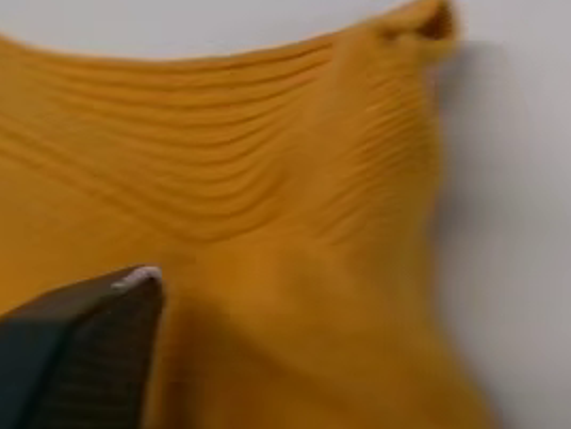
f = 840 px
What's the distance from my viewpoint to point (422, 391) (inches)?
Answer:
4 inches.
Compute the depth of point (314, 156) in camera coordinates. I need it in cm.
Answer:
12 centimetres.
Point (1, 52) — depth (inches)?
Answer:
6 inches.
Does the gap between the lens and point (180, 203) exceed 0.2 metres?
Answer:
No.
